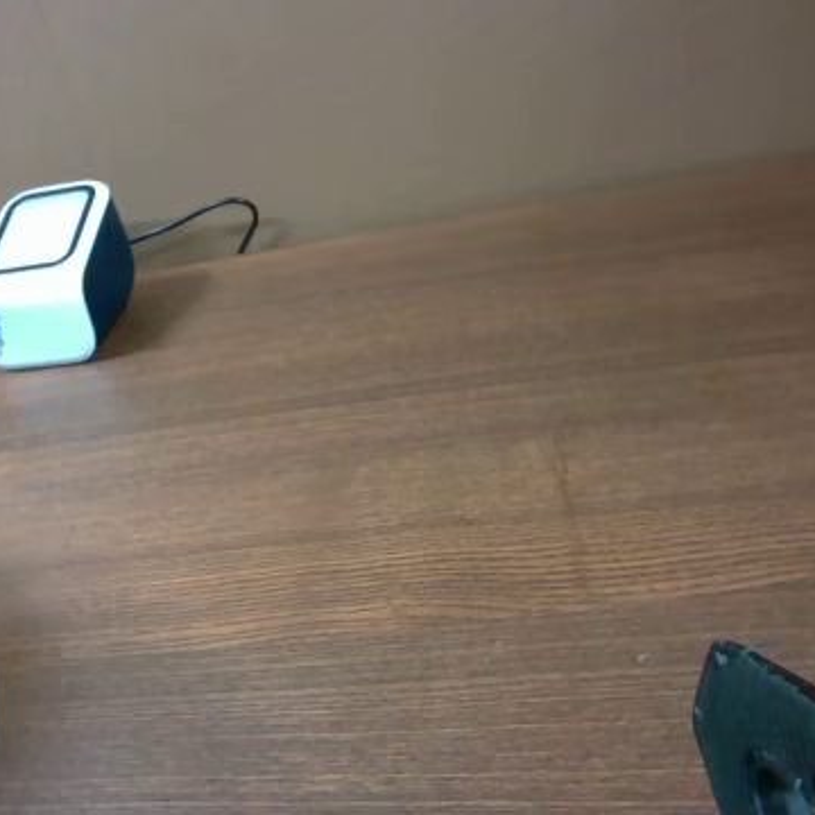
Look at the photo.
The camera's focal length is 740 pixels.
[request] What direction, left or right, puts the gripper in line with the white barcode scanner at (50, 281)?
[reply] left
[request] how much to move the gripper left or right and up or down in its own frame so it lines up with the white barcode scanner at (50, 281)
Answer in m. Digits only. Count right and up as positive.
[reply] [-0.193, -0.053]
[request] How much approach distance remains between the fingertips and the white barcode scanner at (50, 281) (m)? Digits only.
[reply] 0.393
